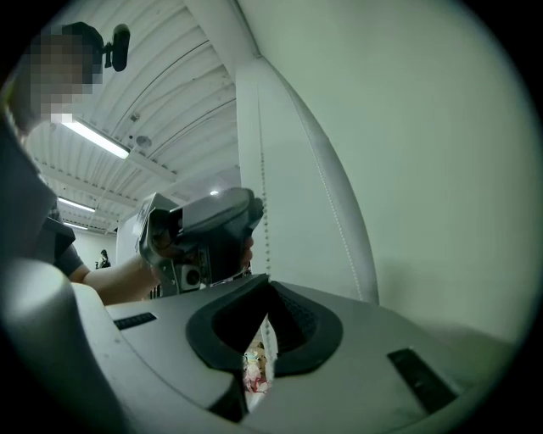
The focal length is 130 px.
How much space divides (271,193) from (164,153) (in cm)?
221.0

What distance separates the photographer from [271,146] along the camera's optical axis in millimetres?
310

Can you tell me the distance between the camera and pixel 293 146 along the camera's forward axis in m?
0.292

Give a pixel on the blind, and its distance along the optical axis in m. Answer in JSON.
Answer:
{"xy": [304, 169], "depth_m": 0.271}

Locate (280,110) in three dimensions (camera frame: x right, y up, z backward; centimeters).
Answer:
(3.7, 33.4, -33.7)

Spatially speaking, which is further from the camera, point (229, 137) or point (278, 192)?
point (229, 137)

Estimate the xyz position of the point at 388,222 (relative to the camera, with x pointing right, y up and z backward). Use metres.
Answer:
(0.209, -0.011, -0.177)

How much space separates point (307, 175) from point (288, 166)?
0.169ft

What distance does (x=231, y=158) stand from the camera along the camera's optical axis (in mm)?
1757

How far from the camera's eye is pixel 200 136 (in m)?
1.437

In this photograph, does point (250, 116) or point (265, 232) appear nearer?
point (265, 232)

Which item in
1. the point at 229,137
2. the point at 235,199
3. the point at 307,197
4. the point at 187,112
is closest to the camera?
the point at 235,199

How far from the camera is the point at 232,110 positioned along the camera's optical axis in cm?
121.1

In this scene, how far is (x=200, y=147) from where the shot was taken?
5.337ft

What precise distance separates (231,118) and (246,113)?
51.20 inches

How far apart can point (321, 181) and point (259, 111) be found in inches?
13.08

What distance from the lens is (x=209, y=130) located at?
1.392m

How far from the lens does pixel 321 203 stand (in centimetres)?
24.6

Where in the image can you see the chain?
[267,234]
